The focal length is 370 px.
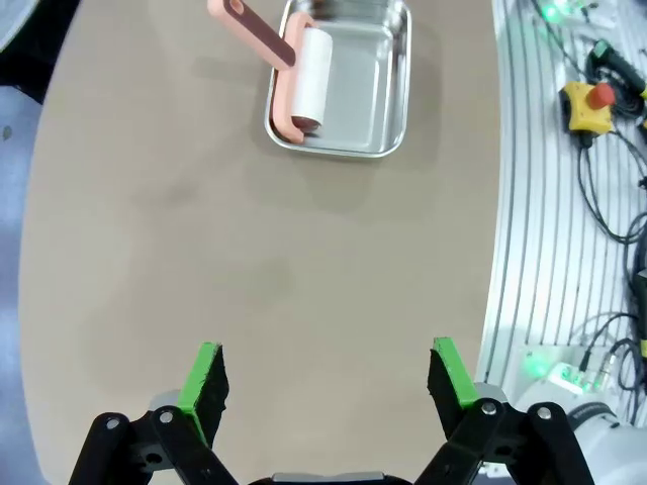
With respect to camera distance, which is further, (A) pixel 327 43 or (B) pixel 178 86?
(B) pixel 178 86

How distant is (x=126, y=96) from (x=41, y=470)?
0.575 m

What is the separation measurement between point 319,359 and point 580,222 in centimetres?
47.6

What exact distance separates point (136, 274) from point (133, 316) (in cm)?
4.9

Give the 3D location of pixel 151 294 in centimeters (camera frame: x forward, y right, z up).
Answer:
(37.3, -18.8, -5.1)

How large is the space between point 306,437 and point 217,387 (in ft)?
0.949

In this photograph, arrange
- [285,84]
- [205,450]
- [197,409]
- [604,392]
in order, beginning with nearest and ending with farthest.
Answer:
1. [205,450]
2. [197,409]
3. [285,84]
4. [604,392]

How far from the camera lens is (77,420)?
1.234ft

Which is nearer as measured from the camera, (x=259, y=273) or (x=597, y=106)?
(x=259, y=273)

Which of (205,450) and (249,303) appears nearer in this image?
(205,450)

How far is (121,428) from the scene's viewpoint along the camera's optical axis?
0.084m

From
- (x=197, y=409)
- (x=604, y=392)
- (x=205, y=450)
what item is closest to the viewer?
(x=205, y=450)

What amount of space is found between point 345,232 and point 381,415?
20.1 centimetres

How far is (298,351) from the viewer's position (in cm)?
37.0

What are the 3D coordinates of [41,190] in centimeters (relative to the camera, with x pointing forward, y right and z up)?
(37.8, -36.6, 7.5)

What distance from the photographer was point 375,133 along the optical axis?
1.202ft

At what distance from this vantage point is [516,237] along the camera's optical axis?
0.507 m

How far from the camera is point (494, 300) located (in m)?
0.507

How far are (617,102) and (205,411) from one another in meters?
0.774

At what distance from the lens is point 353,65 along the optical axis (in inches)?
14.48

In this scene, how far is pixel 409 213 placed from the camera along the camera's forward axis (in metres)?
0.367

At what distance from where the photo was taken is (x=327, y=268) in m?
0.369

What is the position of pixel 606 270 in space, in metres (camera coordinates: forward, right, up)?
(0.499, 0.489, -0.039)
